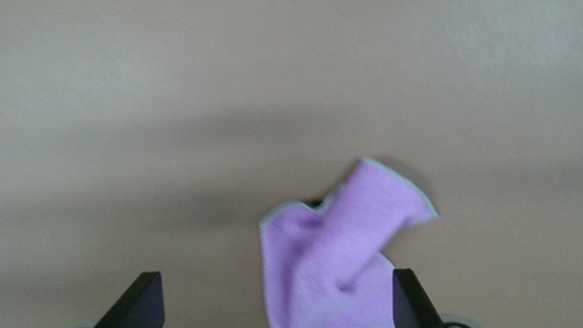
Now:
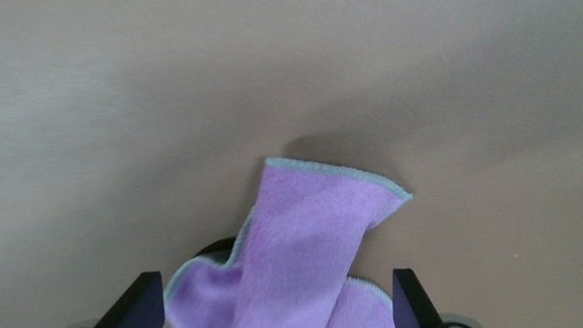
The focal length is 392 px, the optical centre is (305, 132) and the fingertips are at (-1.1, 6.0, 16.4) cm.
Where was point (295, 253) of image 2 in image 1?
[362, 213]
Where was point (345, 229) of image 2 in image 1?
[394, 213]
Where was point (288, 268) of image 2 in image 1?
[355, 221]
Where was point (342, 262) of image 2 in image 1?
[386, 231]
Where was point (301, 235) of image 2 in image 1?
[369, 205]
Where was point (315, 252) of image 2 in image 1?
[373, 218]
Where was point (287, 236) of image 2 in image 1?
[361, 203]
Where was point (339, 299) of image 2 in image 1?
[371, 259]
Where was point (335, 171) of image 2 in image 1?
[401, 178]
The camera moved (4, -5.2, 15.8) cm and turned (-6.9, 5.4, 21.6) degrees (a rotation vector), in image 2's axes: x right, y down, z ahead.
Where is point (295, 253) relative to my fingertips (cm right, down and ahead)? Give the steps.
Match in image 1: (362, 213)
Lens distortion: small
Without the rotation = (362, 213) rotated by (6.9, -5.4, -21.6) degrees = (341, 146)
Parallax in y = 146 - 253 = -107 px
Pixels from centre = 146 - 132 = 14 px
Depth = (focal length · move down - pixels from centre · move ahead) / parallax = (392 · (-5.2) - 14 · 15.8) / (-107) = (-2038.4 - 221.2) / (-107) = -2259.6 / (-107) = 21.1 cm
Right of the camera = (x - centre x) · depth / focal length = (295 - 305) · 21.1 / 392 = -0.5 cm
Down from the camera = (y - centre y) · depth / focal length = (253 - 132) · 21.1 / 392 = 6.5 cm
From the fingertips = (right, down, depth) - fingertips = (-0.5, 6.5, 21.1) - (-1.1, 6.0, 16.4) = (0.6, 0.5, 4.7) cm
If I closed now, would that point be between the fingertips? no
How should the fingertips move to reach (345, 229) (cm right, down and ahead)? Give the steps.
Match in image 1: (394, 213)
Lens distortion: small
Without the rotation = (394, 213) rotated by (6.9, -5.4, -21.6) degrees = (370, 134)
Parallax in y = 134 - 229 = -95 px
Pixels from centre = 134 - 132 = 2 px
Depth = (focal length · move down - pixels from centre · move ahead) / parallax = (392 · (-5.2) - 2 · 15.8) / (-95) = (-2038.4 - 31.6) / (-95) = -2070 / (-95) = 21.8 cm
Right of the camera = (x - centre x) · depth / focal length = (345 - 305) · 21.8 / 392 = 2.2 cm
Down from the camera = (y - centre y) · depth / focal length = (229 - 132) · 21.8 / 392 = 5.4 cm
From the fingertips = (right, down, depth) - fingertips = (2.2, 5.4, 21.8) - (-1.1, 6.0, 16.4) = (3.3, -0.6, 5.4) cm
If I closed now, would that point be between the fingertips? no
